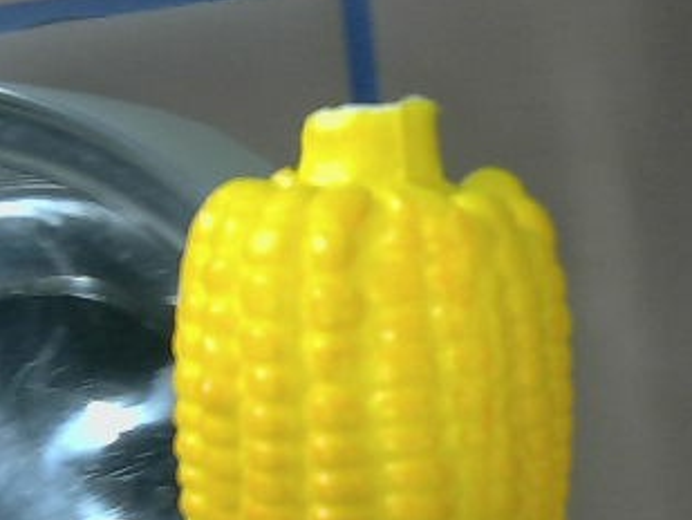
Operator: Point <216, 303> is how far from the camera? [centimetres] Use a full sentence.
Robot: Along the camera's viewing axis, point <216, 303> is 12.5 centimetres out.
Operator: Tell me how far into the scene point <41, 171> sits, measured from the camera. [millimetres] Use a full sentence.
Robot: The estimated depth of point <41, 171> from the camera is 251 millimetres.
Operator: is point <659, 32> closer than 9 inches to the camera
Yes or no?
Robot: no
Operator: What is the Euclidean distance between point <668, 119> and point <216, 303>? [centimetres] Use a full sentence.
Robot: From point <668, 119> to point <216, 303> it is 26.3 centimetres.
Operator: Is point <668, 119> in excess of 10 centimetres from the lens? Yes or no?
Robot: yes
